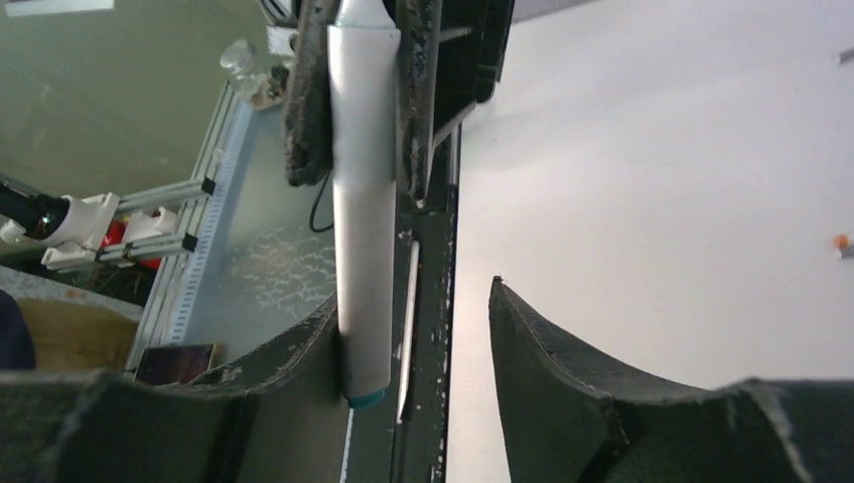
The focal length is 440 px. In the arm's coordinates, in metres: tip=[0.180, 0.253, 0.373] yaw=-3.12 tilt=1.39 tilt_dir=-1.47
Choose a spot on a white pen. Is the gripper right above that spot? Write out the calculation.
White pen: pixel (363, 32)
Going straight down, the gripper lands at: (560, 410)
Error right in the picture ≈ 0.024 m (measured in the arm's xy plane; from this camera angle, the point appears left of the landing spot)
Error up in the picture ≈ 0.012 m
Picture right, in the arm's axes = (cos(yaw), sin(yaw)) = (cos(-3.12), sin(-3.12)) = (-1.000, -0.022)
Picture up, in the arm's axes = (-sin(yaw), cos(yaw)) = (0.022, -1.000)
Move = error right × picture right + error up × picture up = 0.024 × (-1.000, -0.022) + 0.012 × (0.022, -1.000) = (-0.024, -0.013) m
Goal = tip + move = (0.180, 0.253) + (-0.024, -0.013) = (0.156, 0.240) m
Distance to move = √((-0.024)² + (-0.013)²) = 0.027 m
Lined up (within 0.02 m)? 0.027 ≥ 0.02, so no
